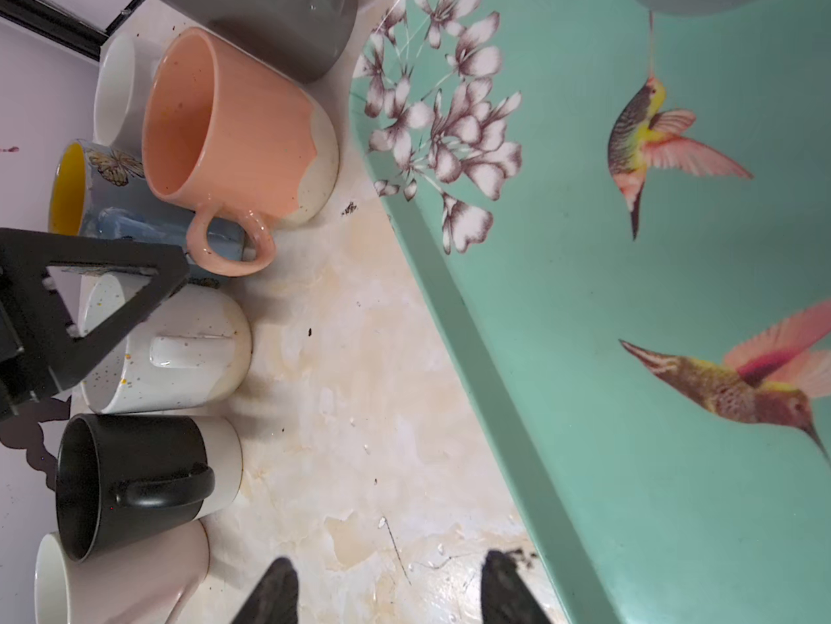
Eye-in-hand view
In standard image coordinates, is the x value of the grey mug at (250, 2) greater than half the image width?
no

If we cropped this photo down to only its right half, would the white speckled mug at (174, 352) still be in it?
no

Suppose a haze effect is added that grows stronger toward the top of the picture; which of the white speckled mug at (174, 352) or the grey mug at (250, 2) looks hazier?
the grey mug

